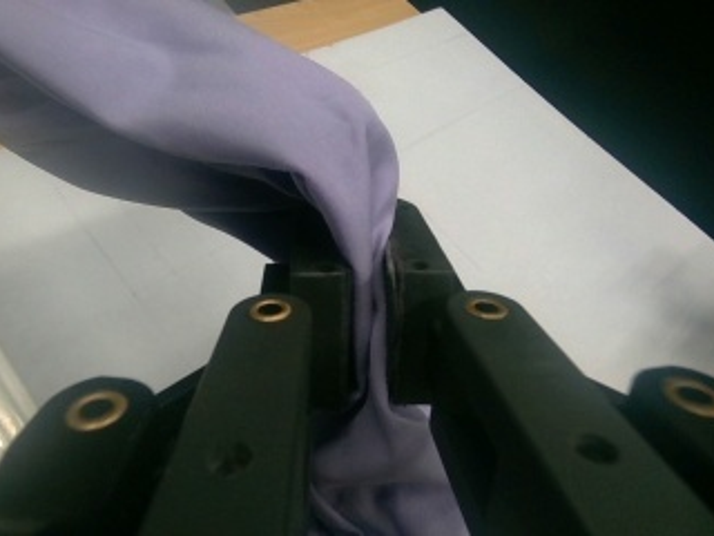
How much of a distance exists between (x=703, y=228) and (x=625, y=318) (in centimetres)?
28.1

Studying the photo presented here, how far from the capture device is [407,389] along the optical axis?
9.2 centimetres

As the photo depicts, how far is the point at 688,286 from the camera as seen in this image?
502 millimetres

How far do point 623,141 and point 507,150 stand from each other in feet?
0.86

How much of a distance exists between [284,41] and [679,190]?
1.748ft

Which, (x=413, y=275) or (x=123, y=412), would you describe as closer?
(x=123, y=412)

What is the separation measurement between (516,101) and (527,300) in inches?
10.89

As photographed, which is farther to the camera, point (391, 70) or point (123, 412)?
point (391, 70)

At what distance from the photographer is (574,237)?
48.7 cm

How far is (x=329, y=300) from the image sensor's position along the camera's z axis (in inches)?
3.44

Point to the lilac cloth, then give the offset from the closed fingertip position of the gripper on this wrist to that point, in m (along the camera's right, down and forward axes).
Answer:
[300, 168], offset (-0.008, -0.014, -0.018)

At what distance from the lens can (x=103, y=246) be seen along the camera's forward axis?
1.041 ft

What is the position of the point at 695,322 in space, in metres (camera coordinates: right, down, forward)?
(0.319, 0.052, 0.477)

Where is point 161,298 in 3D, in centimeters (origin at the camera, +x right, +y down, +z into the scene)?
(-12.9, 2.0, 31.2)

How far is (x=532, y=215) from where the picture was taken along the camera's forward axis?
1.588ft

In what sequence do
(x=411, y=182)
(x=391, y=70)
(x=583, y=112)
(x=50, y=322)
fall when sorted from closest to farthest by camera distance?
(x=50, y=322) < (x=411, y=182) < (x=391, y=70) < (x=583, y=112)

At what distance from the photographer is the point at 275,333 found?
73 millimetres

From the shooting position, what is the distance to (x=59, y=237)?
0.31 metres
